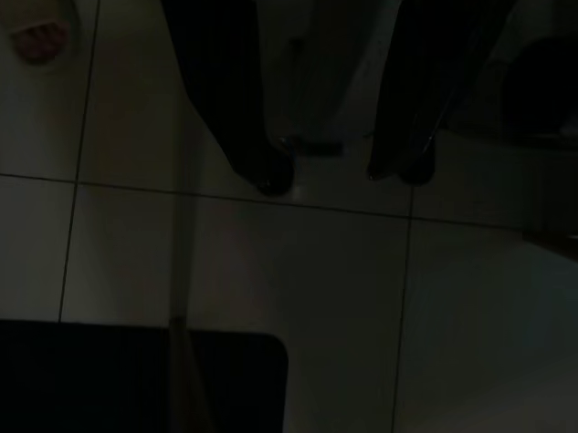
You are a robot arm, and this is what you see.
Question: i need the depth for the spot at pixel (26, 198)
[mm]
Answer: approximately 593 millimetres

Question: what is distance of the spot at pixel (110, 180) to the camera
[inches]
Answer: approximately 24.1 inches

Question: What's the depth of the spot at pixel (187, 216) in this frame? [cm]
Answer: approximately 62.1 centimetres

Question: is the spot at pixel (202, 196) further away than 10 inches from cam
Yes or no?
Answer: yes

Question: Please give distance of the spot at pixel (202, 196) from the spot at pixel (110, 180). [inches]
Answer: approximately 6.2 inches

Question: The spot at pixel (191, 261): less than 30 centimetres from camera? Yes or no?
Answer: no

